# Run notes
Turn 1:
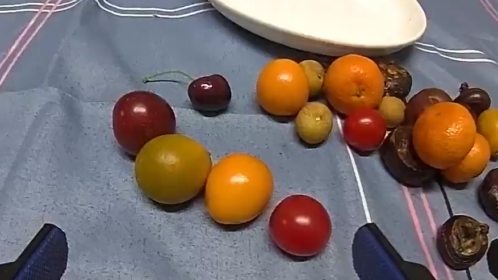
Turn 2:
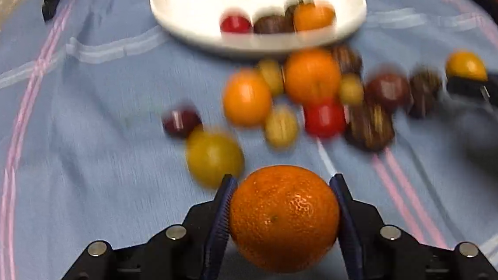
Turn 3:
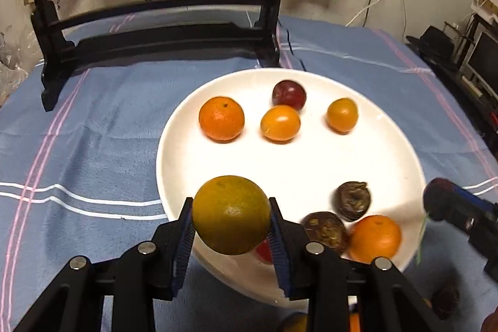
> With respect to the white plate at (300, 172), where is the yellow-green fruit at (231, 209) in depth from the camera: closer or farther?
closer
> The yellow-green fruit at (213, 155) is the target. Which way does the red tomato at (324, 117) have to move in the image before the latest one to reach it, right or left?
left
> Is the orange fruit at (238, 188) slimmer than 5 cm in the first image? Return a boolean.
true
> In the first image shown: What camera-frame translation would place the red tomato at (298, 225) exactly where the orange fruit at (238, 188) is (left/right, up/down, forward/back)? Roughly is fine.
left: 3 cm, up: 2 cm, forward: 1 cm
